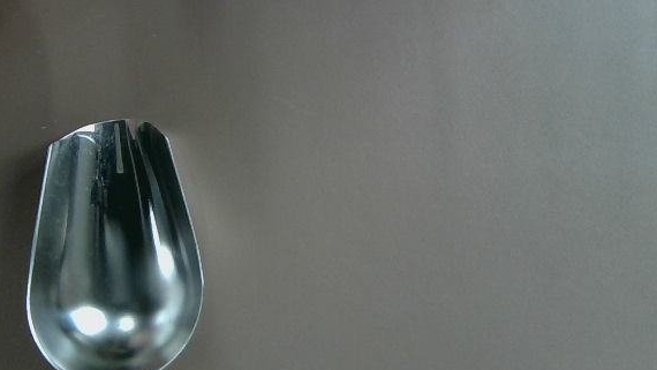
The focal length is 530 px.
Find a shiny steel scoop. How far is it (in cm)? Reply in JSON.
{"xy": [116, 270], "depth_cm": 31.5}
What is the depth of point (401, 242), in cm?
34.3
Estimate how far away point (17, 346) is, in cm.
33.1
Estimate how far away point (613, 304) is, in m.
0.351
